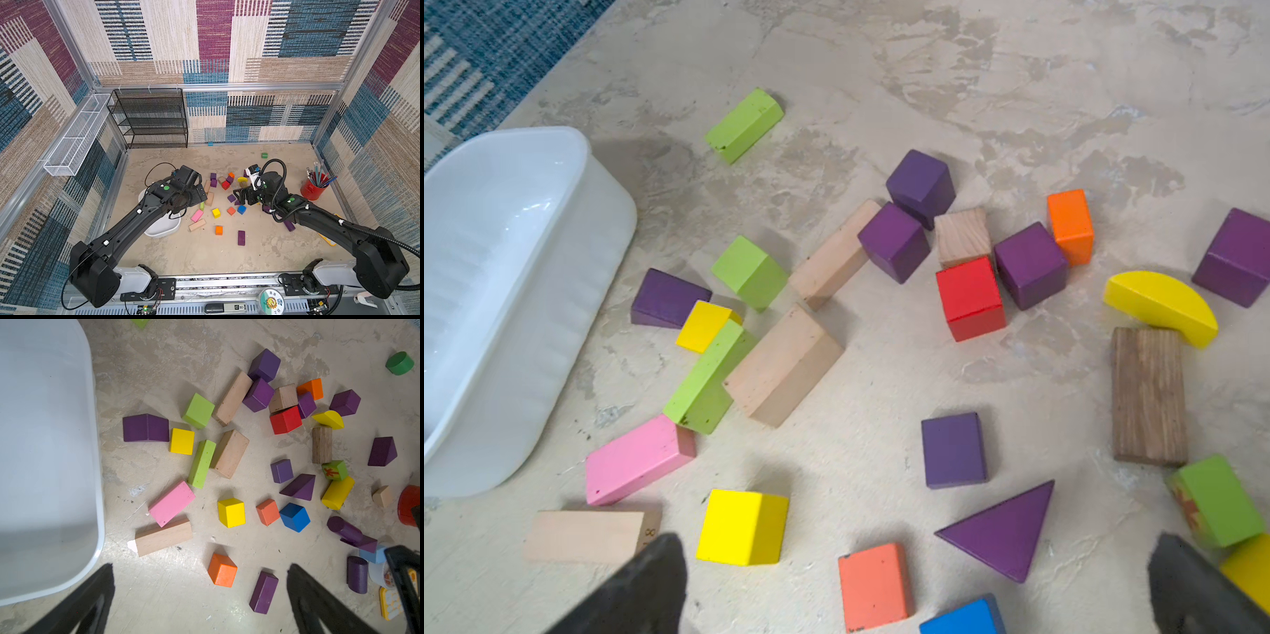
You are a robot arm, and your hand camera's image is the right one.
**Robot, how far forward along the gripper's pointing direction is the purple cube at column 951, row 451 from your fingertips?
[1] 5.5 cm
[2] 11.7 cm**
[2]

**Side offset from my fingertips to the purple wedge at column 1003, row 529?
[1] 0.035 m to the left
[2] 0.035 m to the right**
[2]

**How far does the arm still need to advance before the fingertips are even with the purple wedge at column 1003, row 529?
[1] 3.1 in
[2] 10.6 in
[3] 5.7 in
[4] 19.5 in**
[1]

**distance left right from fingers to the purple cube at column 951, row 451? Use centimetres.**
1.5 cm to the right.

